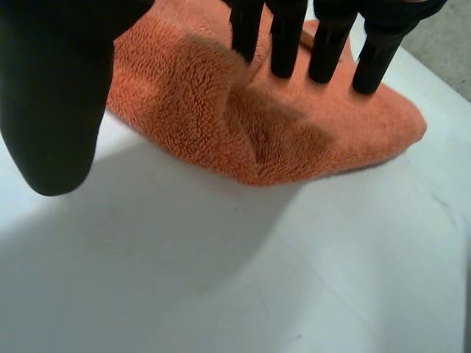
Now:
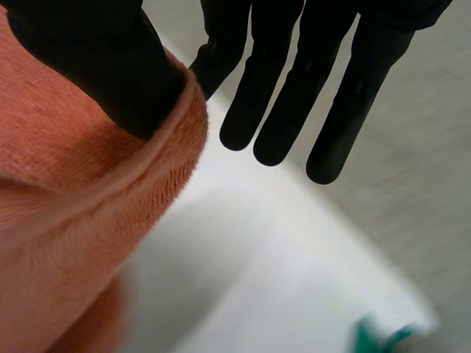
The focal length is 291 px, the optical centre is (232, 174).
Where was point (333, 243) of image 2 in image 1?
[466, 112]
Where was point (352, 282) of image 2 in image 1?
out of view
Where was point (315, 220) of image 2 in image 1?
[442, 91]
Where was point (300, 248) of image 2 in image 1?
[438, 109]
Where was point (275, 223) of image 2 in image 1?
[407, 85]
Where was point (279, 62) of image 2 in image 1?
moved
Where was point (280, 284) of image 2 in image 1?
[430, 134]
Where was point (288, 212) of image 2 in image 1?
[415, 79]
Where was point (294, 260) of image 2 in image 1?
[436, 118]
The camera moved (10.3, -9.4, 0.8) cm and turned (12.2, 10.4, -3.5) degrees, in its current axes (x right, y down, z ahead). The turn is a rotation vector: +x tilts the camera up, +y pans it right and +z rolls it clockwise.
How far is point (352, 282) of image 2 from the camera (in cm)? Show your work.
Match in image 1: out of view, so can't triangulate
Depth by eye ~ 44.4 cm
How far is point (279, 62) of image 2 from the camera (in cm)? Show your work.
Match in image 1: it moved, so can't triangulate
Depth by eye ~ 13.5 cm
